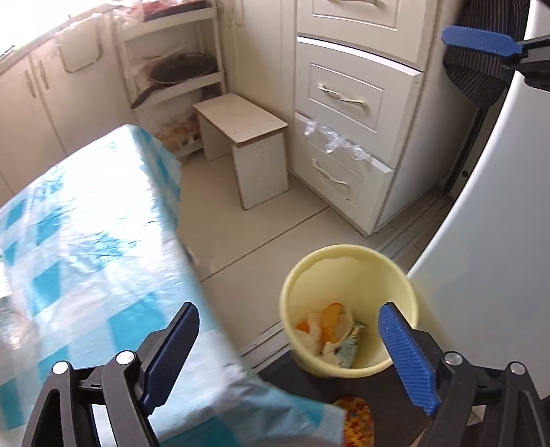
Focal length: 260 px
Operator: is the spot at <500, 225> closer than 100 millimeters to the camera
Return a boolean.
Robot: False
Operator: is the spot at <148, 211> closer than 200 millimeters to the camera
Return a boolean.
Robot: False
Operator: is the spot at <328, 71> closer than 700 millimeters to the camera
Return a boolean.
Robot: True
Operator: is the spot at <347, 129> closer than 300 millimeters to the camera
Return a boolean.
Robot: False
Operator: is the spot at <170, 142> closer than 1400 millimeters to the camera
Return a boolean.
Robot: True
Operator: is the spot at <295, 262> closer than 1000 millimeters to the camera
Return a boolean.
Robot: True
